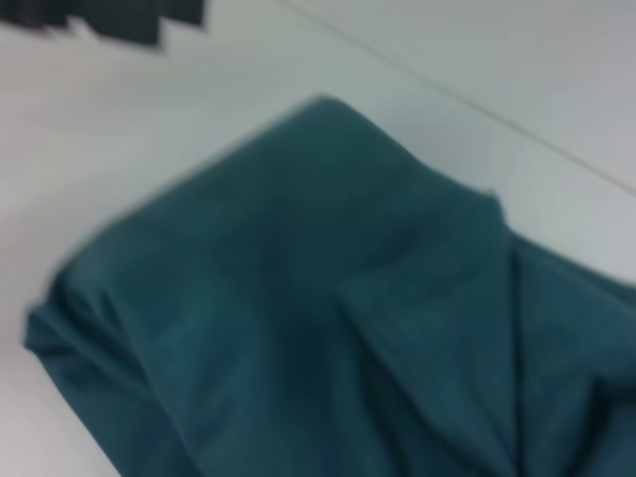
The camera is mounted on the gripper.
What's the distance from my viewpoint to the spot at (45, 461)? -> ~26.5 centimetres
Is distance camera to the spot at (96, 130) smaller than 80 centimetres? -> yep
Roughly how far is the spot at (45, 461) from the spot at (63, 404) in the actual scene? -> ~2.6 centimetres
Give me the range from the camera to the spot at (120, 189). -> ~37.0 centimetres
